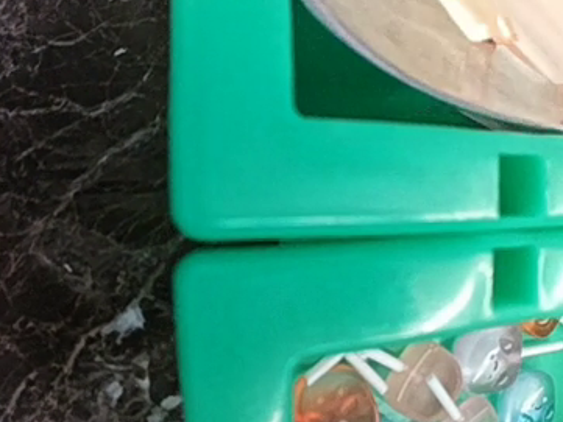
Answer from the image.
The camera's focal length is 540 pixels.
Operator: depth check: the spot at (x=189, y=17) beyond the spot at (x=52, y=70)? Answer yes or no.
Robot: No.
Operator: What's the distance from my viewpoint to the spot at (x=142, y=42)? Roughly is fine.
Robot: Looks like 0.13 metres.
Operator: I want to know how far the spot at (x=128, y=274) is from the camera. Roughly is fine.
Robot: 0.13 metres, roughly.
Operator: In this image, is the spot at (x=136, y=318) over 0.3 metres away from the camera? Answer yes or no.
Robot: No.
